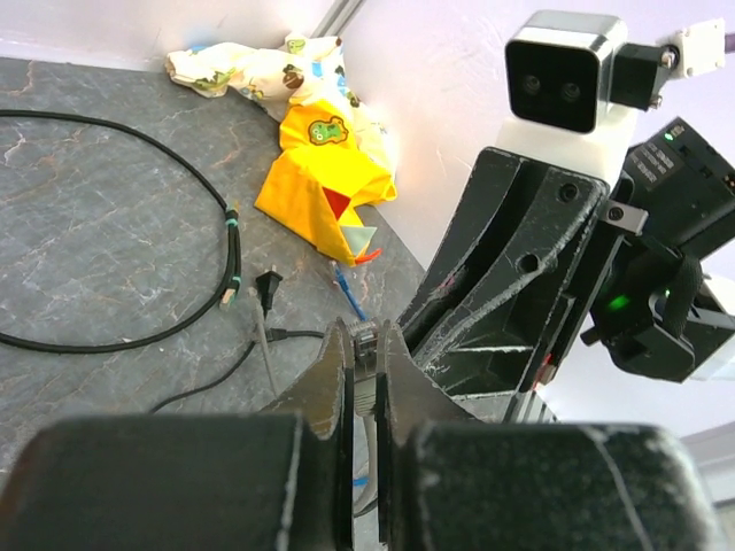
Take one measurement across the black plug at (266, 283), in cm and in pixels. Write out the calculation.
Physical size ≈ 3.8 cm
Endpoints: (260, 302), (272, 269)
Size in the image = √((272 − 260)² + (302 − 269)²) = 35 px
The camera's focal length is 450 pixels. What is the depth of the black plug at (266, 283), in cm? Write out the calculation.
Distance = focal length × physical size / size in the image = 450 × 3.8 / 35 = 48.9 cm
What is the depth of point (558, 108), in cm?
19.0
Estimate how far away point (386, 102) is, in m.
0.797
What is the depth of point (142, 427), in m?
0.033
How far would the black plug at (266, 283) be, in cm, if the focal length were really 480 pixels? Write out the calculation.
Distance = focal length × physical size / size in the image = 480 × 3.8 / 35 = 52.1 cm
